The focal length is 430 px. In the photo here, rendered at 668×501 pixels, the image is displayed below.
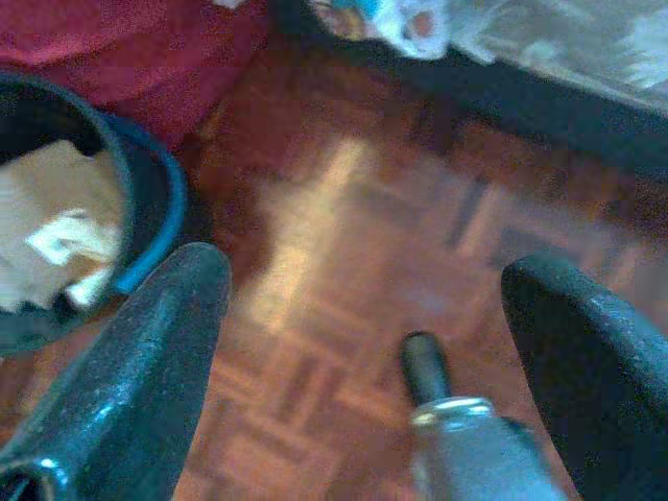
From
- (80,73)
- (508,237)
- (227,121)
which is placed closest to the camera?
(80,73)

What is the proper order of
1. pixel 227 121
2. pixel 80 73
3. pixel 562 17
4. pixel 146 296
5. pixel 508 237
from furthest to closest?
pixel 227 121 → pixel 508 237 → pixel 80 73 → pixel 562 17 → pixel 146 296

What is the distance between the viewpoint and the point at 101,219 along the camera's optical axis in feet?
1.925

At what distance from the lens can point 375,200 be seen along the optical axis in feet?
2.268

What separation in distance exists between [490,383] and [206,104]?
63.7 centimetres

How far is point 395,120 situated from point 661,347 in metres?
0.671

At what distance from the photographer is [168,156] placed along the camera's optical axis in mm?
571

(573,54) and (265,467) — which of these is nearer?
(573,54)

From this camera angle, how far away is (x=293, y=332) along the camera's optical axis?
2.306ft

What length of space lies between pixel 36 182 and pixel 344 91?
18.62 inches

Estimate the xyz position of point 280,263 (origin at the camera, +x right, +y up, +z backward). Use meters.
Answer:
(-0.090, -0.022, -0.710)

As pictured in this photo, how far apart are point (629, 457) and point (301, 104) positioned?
717 mm

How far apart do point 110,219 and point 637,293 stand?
782 mm

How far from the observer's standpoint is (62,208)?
0.585 metres

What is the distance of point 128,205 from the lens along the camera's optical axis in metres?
0.442

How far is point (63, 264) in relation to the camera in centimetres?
61.0

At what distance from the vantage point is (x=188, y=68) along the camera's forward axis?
600 mm

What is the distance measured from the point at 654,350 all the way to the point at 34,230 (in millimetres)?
701

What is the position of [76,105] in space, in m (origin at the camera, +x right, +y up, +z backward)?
(-0.286, 0.161, -0.468)

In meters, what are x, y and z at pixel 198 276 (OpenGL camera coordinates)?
(-0.026, -0.005, -0.083)

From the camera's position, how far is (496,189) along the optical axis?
0.666m

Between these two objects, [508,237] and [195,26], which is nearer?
[195,26]

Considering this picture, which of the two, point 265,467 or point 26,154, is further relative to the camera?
point 265,467
